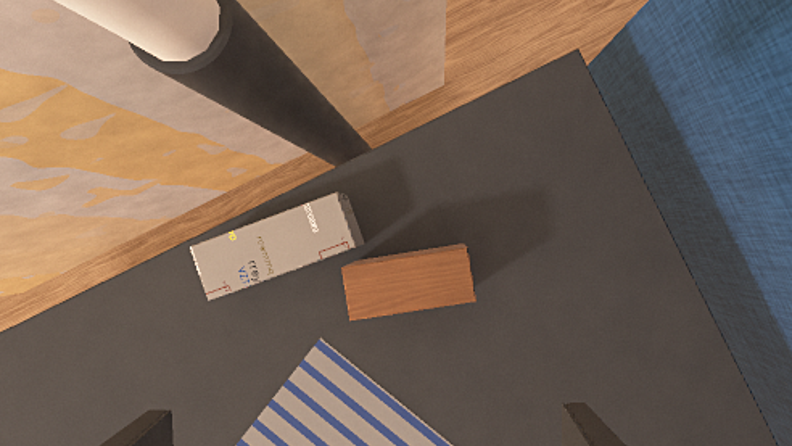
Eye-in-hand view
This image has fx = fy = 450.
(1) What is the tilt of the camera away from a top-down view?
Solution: Approximately 6 deg.
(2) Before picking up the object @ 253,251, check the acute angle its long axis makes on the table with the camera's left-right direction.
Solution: Approximately 20 deg.
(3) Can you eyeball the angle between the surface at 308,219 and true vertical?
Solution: Approximately 90 deg.
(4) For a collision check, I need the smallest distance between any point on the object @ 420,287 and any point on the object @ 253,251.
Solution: Approximately 0.010 m.
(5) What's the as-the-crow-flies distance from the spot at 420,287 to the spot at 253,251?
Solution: Approximately 0.129 m.
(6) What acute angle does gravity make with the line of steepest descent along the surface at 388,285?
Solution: Approximately 90 deg.
